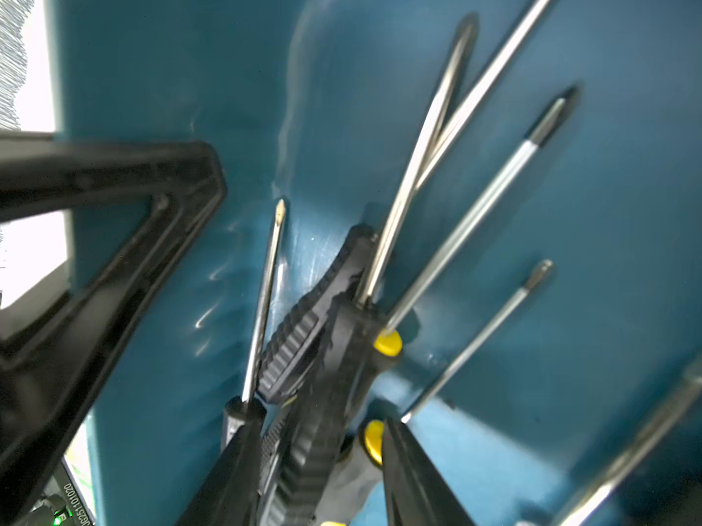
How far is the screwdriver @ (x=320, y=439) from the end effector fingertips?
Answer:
1 millimeter.
